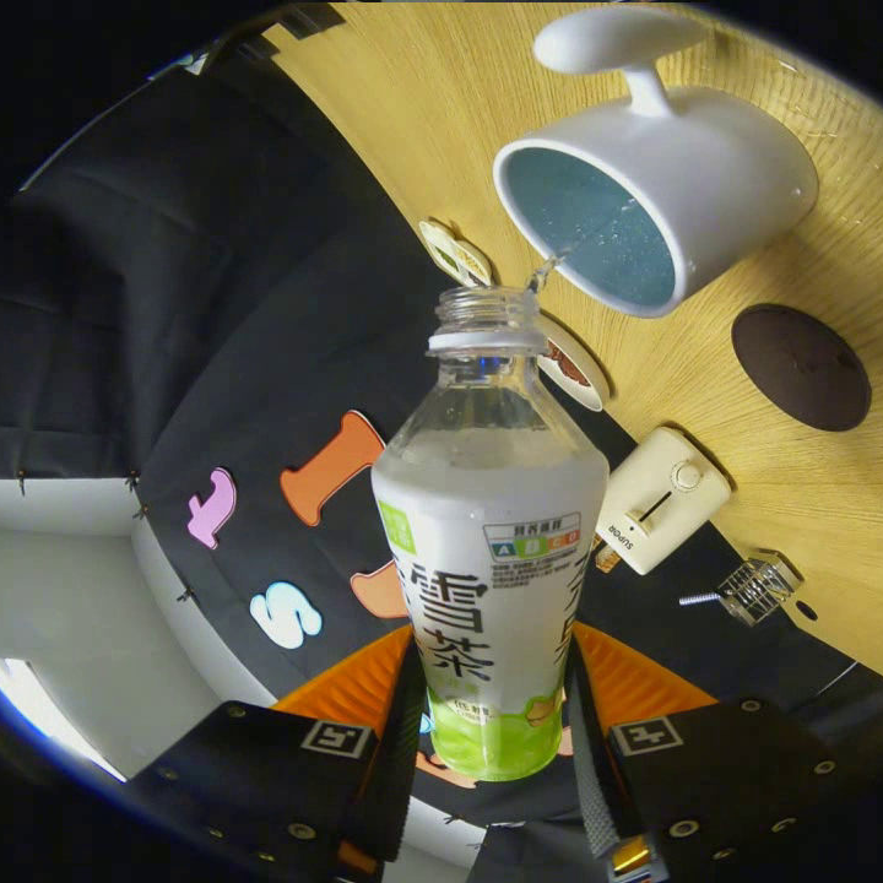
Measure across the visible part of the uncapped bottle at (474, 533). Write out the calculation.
Real size ≈ 5.2 cm
Endpoints: (391, 551), (601, 506)
Apparent size = √((601 − 391)² + (551 − 506)²) = 215 px
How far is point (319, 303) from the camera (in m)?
0.833
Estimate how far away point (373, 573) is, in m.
0.766
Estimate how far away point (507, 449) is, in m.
0.087
